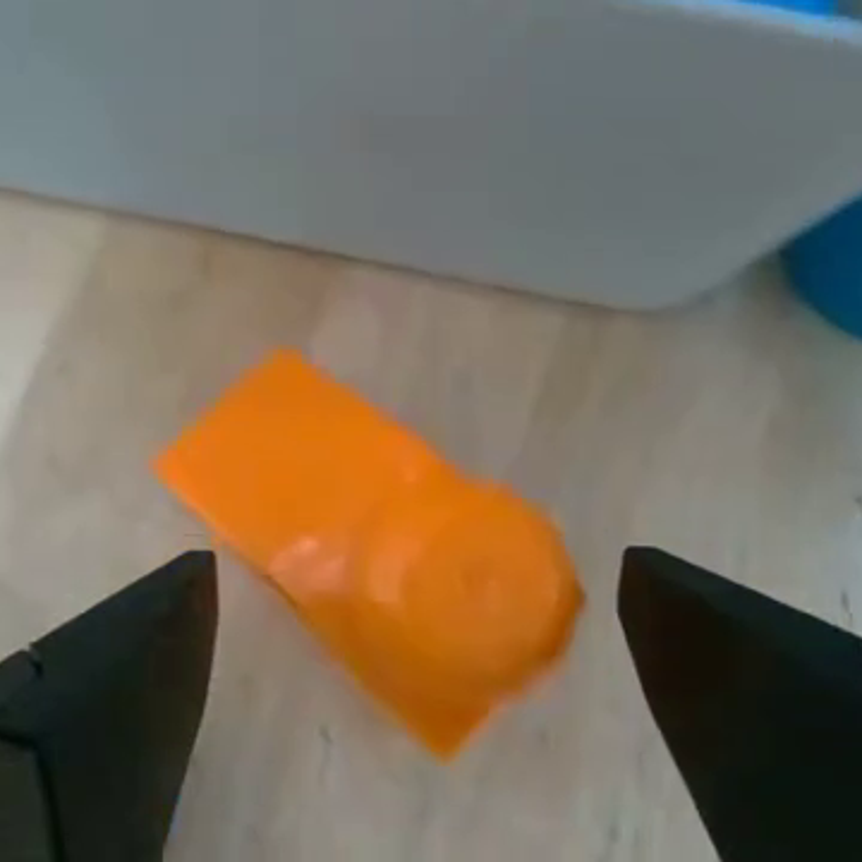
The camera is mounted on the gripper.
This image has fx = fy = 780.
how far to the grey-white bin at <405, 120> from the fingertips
6.3 centimeters
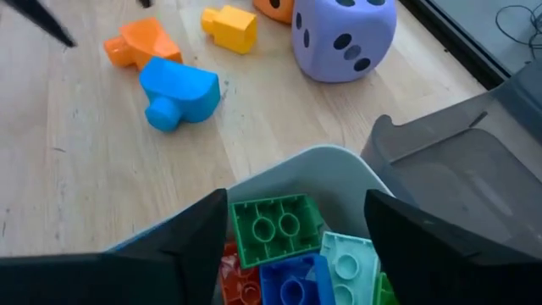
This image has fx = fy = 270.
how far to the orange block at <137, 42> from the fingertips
23.2 centimeters
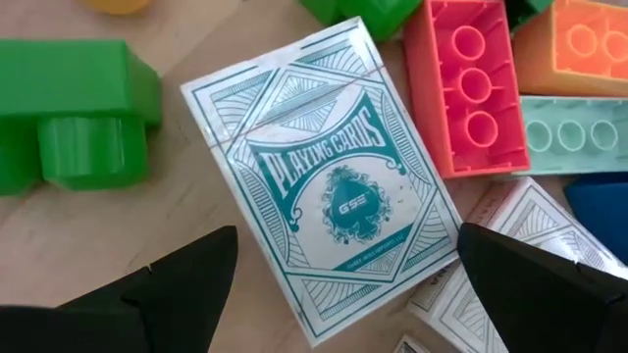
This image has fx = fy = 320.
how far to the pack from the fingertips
2.2 centimeters
